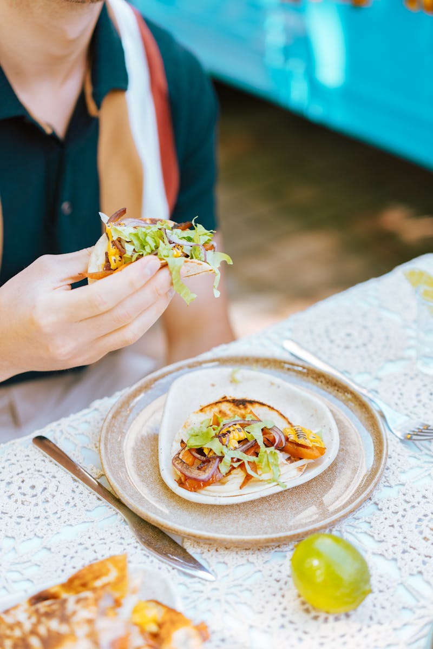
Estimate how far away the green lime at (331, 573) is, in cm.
66.1
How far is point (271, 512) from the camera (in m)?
0.81
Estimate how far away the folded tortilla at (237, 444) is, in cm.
86.6
